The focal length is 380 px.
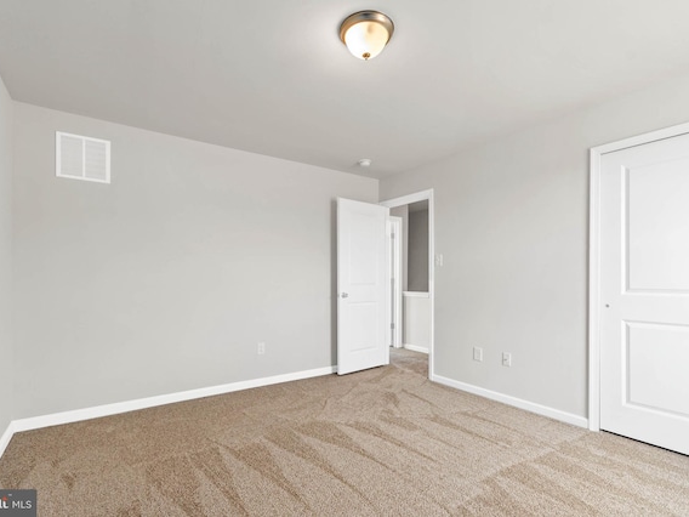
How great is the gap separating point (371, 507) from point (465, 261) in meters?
2.57

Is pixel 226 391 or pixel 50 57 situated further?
pixel 226 391

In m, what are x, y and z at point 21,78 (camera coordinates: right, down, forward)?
(-2.12, -1.18, 2.49)

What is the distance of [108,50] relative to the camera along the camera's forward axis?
2181 millimetres

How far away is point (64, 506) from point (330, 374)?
2866 mm

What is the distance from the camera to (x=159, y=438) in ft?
8.78

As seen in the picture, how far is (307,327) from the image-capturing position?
436cm

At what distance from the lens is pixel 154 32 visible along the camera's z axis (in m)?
2.03

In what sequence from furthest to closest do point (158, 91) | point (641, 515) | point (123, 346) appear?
point (123, 346), point (158, 91), point (641, 515)

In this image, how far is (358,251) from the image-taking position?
4.62 meters

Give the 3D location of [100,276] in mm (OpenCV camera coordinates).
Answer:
(-2016, 145, 3145)

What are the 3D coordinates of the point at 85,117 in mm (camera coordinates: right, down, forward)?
(-2107, -1150, 3101)

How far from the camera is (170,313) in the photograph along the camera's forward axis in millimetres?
3470

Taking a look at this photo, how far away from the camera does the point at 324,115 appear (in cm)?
309

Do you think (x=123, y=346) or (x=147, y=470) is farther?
(x=123, y=346)

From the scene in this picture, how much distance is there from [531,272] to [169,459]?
10.1 ft

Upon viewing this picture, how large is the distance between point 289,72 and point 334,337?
9.96 ft

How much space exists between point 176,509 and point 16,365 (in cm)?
191

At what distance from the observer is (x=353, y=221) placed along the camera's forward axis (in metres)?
4.57

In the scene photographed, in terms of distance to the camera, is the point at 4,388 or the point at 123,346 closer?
the point at 4,388

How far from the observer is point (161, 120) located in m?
3.17

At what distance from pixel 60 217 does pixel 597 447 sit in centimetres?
426

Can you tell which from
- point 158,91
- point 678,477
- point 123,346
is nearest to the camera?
point 678,477
